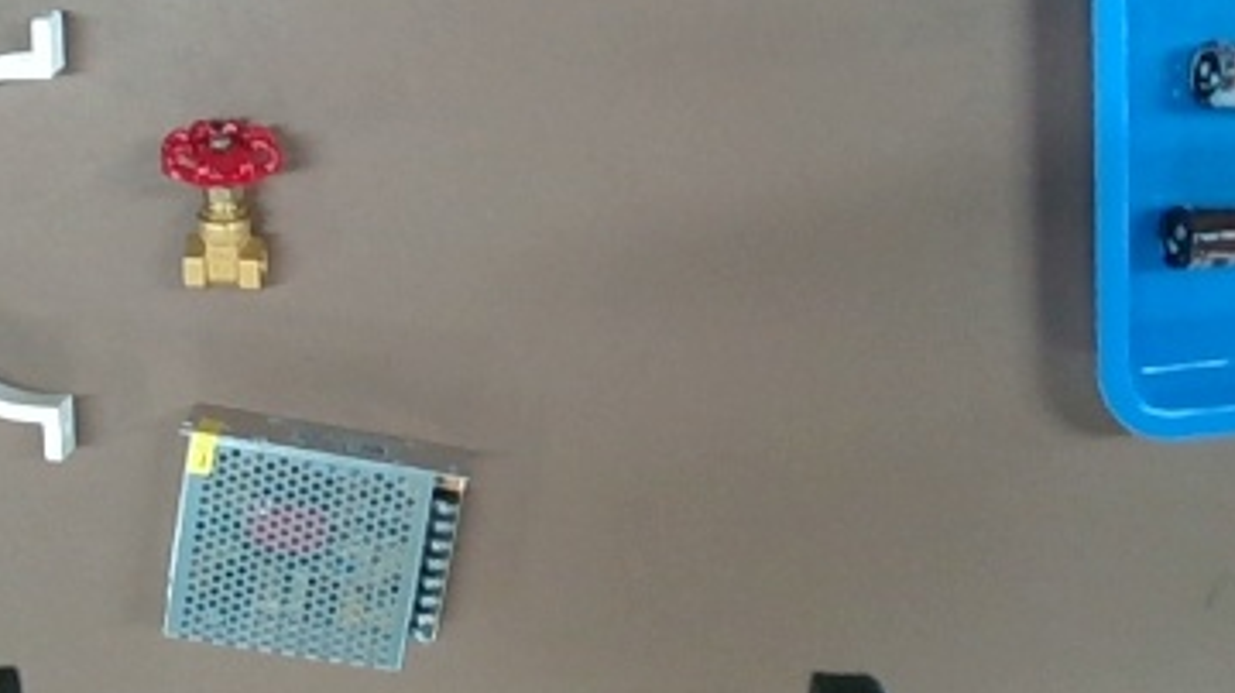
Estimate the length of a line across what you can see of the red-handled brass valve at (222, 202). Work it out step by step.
Real size ≈ 7.1 cm
Edge pixels: (222, 121), (222, 283)
Apparent size = 283 - 121 = 162 px
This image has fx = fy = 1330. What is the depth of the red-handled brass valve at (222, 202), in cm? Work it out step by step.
Distance from the camera = focal length × real size / apparent size = 1330 × 7.1 / 162 = 58.3 cm
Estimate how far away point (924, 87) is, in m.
0.604
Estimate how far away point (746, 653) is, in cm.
65.3
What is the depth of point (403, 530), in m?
0.605
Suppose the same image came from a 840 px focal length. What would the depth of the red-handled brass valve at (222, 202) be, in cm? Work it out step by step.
Distance from the camera = focal length × real size / apparent size = 840 × 7.1 / 162 = 36.8 cm
